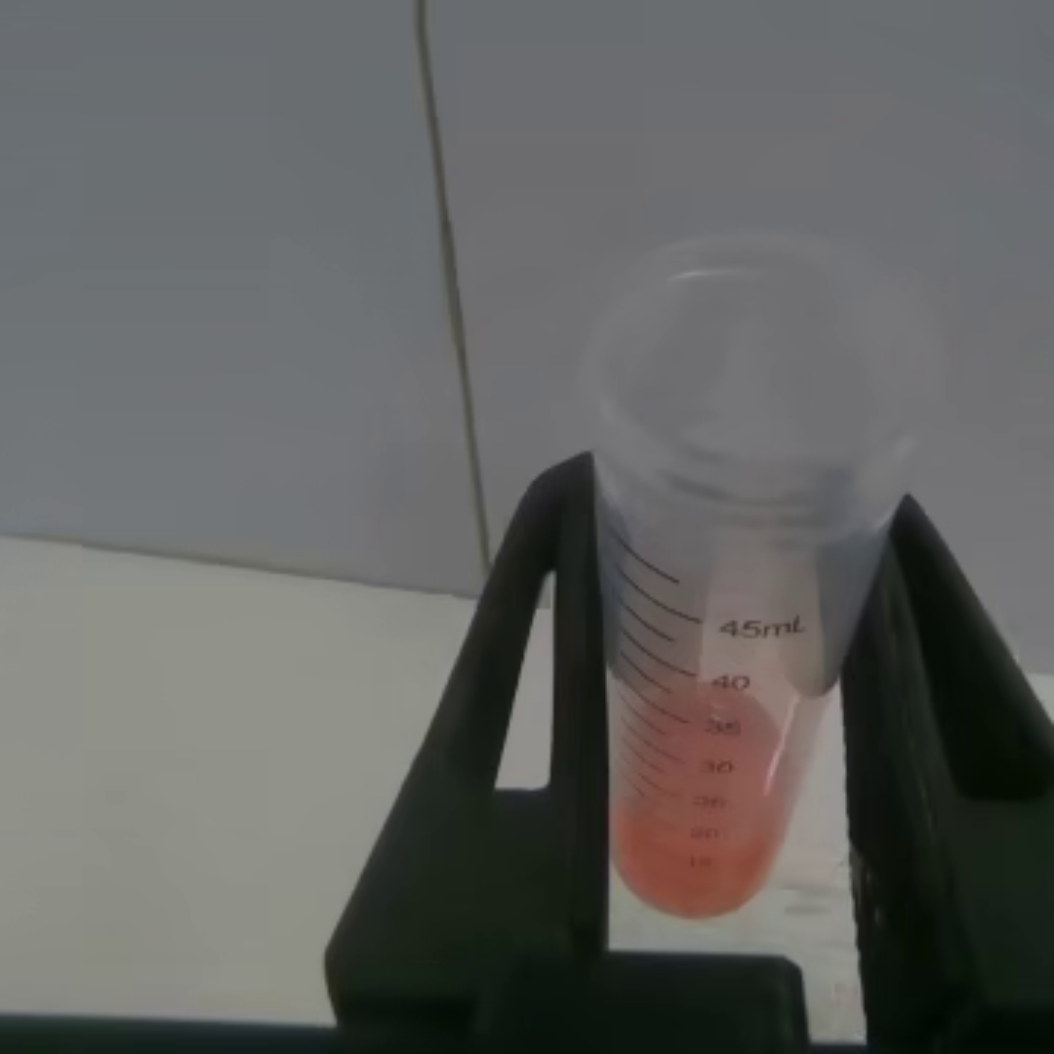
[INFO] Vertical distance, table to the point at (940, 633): 26.4 centimeters
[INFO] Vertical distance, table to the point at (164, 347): 12.5 centimeters
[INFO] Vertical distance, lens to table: 33.2 centimeters
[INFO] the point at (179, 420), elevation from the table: 8.7 centimeters
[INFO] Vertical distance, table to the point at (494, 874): 26.6 centimeters
